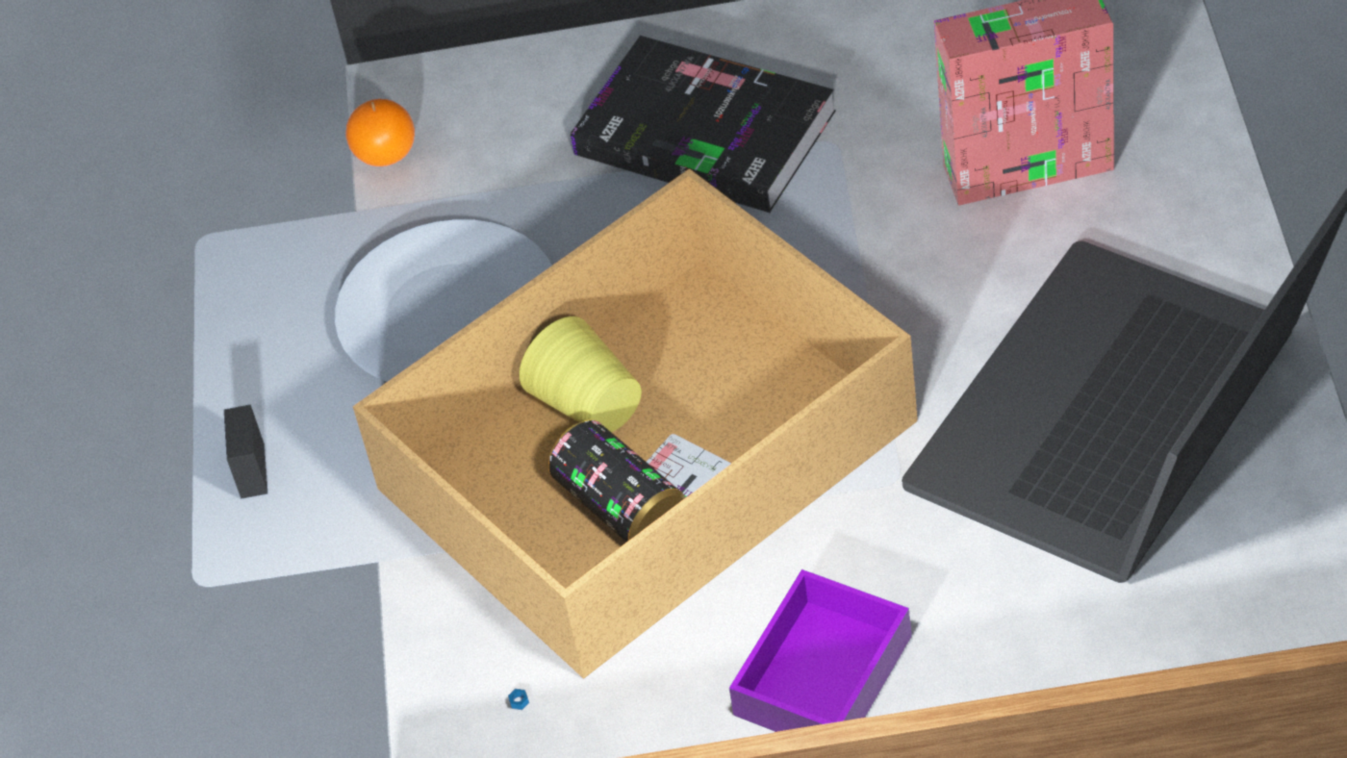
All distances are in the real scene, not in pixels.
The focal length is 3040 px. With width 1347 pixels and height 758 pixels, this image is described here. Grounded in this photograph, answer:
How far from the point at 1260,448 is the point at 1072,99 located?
0.390 meters

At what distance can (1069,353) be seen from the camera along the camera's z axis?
2.791 metres

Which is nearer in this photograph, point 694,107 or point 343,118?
point 694,107

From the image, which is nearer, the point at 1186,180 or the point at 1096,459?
the point at 1096,459

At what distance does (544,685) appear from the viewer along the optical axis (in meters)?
2.634

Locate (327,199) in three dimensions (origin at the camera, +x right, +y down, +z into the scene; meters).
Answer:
(-0.492, -0.255, 4.319)

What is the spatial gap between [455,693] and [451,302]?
454 mm

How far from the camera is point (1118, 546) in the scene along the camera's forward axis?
2.644 metres

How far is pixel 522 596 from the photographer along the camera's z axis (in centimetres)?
263.3

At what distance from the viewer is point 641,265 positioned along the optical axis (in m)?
2.869

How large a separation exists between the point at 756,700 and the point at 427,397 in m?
0.440

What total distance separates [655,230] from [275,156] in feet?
5.391

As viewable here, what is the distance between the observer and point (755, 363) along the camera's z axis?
2838 mm

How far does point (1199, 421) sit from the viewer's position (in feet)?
8.112

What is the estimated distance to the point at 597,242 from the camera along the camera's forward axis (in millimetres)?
2804

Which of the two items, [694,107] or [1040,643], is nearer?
[1040,643]

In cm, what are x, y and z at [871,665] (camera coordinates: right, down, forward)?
(16.7, 24.1, 255.7)

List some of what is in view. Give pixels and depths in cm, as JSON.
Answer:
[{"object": "nut", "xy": [516, 694], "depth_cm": 262.5}, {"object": "plate", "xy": [429, 290], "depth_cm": 294.4}]
